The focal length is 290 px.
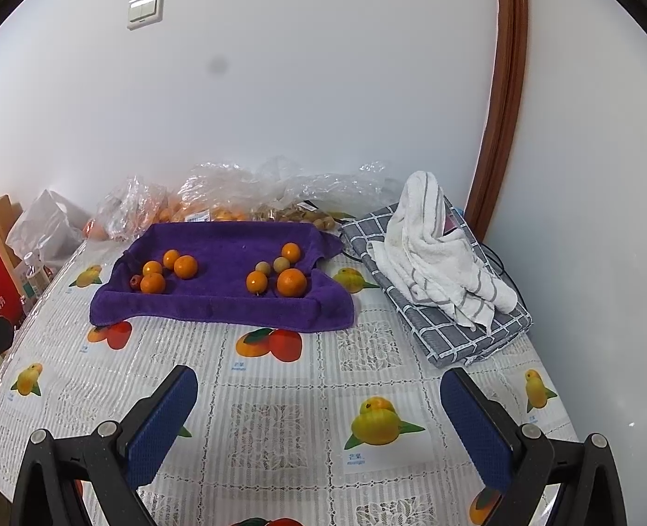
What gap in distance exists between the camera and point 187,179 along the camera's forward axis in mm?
543

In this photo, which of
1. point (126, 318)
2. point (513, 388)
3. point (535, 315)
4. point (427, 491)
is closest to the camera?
point (427, 491)

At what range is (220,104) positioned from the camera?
1.666ft

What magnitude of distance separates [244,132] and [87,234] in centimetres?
43.8

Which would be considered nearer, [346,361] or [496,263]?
[346,361]

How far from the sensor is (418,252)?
0.407 m

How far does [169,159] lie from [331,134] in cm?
37.1

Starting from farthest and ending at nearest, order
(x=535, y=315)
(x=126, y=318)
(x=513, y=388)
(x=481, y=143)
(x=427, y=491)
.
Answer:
(x=481, y=143) > (x=535, y=315) > (x=126, y=318) > (x=513, y=388) > (x=427, y=491)

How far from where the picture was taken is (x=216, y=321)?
0.361 m

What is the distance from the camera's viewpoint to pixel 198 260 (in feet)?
1.521

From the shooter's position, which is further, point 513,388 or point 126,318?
point 126,318

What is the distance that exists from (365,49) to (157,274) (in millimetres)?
568

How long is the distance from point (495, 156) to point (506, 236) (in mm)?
191

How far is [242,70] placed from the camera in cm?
47.1

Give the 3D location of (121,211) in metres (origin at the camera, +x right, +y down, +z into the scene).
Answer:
(-0.428, -0.119, 0.494)

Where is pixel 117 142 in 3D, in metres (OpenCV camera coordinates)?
(-0.492, -0.304, 0.515)

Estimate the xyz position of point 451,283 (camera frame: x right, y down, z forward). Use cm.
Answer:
(17.7, 2.5, 36.7)

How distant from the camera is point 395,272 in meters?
0.417

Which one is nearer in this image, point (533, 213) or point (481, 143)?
point (533, 213)

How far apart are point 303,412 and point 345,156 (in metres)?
0.511

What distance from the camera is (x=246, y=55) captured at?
0.451m

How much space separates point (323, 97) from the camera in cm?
52.0

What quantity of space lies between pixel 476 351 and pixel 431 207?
0.725 feet
